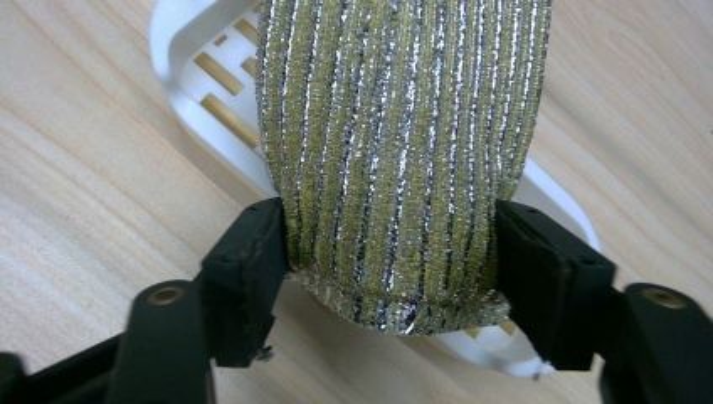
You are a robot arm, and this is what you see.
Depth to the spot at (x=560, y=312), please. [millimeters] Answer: Around 67 millimeters
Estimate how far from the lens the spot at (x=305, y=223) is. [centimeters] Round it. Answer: Around 8 centimeters
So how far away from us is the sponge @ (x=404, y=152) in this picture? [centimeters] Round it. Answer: Around 8 centimeters
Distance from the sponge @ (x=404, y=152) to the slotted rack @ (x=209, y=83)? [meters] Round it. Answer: Around 0.07 meters
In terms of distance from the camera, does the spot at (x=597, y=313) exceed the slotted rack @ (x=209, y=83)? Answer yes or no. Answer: No
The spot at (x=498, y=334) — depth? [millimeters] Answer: Around 119 millimeters
